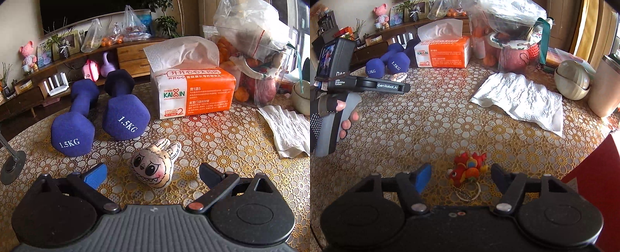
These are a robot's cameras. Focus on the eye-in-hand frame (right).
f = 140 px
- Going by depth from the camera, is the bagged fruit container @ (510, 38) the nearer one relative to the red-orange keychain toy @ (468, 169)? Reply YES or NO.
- NO
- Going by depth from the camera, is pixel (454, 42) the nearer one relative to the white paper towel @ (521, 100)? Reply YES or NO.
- NO
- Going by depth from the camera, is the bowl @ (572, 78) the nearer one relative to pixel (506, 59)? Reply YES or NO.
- YES
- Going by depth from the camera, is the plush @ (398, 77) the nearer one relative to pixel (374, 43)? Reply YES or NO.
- YES
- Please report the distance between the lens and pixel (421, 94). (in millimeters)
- 278 millimeters
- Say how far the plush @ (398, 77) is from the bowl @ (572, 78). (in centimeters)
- 36.6 centimeters
